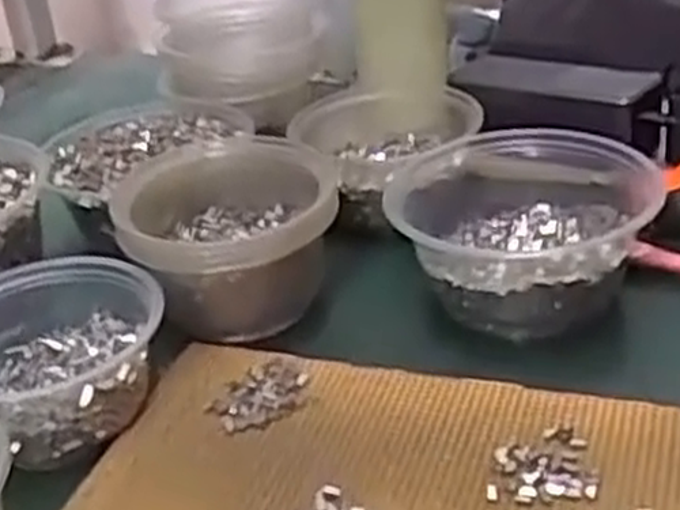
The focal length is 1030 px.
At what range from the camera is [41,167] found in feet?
1.856

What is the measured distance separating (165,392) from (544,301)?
0.185m

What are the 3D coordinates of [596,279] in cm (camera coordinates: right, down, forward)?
(12.1, 1.2, 49.6)

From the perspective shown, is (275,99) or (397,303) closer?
(397,303)

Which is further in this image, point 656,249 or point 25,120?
point 25,120

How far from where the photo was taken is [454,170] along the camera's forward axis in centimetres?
59.1

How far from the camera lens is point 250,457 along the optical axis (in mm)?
445

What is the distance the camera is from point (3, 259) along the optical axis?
0.518m

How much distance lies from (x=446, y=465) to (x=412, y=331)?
0.132m

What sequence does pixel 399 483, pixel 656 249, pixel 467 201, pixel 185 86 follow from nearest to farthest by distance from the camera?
pixel 399 483, pixel 656 249, pixel 467 201, pixel 185 86

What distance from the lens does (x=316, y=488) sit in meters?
0.421

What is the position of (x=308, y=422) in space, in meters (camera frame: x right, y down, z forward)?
(-0.014, 0.074, 0.460)

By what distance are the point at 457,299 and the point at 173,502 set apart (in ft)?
0.558

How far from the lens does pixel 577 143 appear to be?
21.95 inches

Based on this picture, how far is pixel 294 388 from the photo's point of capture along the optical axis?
479 millimetres

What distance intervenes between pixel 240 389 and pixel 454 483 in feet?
0.369

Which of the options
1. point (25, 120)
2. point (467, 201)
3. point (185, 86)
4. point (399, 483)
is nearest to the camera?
point (399, 483)

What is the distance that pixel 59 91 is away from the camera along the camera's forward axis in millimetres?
825

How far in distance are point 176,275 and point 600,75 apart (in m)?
0.305

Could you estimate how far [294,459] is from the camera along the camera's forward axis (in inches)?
17.29

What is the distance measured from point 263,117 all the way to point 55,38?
1.255ft

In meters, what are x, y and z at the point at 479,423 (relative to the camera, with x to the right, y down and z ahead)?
(0.060, 0.073, 0.451)

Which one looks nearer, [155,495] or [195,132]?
[155,495]
